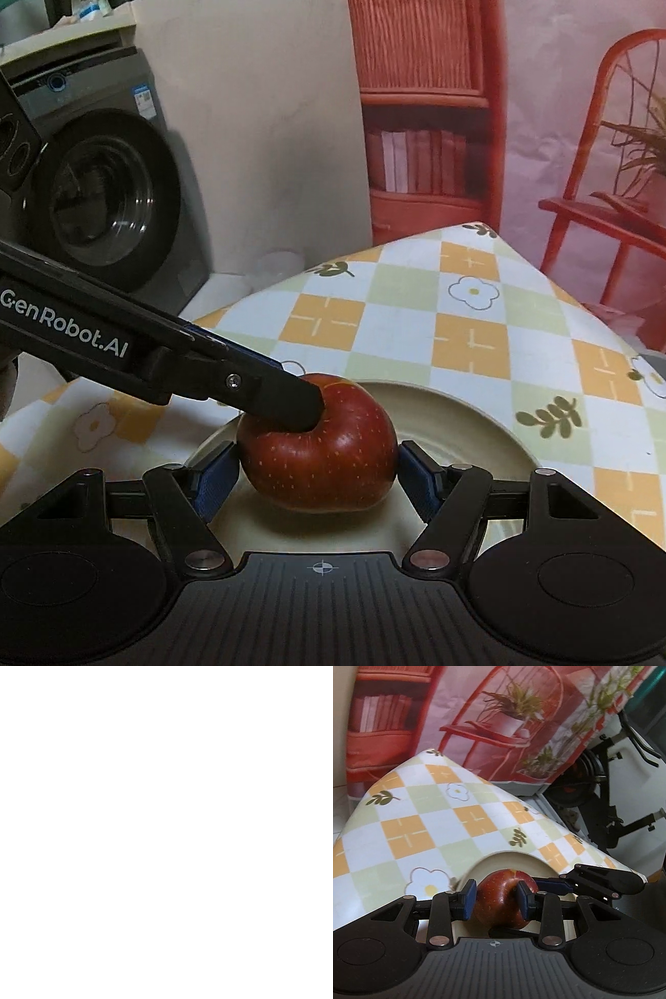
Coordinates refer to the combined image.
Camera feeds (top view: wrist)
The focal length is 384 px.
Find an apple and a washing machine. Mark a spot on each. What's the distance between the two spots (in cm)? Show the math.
Apple: at (326, 461), depth ~ 11.9 cm
Washing machine: at (100, 205), depth ~ 91.1 cm
Gap in the image plane ~ 78.8 cm
Depth gap = 91.1 - 11.9 = 79.2 cm
Total distance = sqrt(gap in the image plane**2 + depth gap**2) = sqrt(78.8**2 + 79.2**2) = 111.7 cm
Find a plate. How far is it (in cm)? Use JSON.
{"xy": [464, 425], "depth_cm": 18.5}
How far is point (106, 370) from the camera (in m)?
0.079
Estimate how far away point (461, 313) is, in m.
0.277
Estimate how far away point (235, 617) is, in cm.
4.5
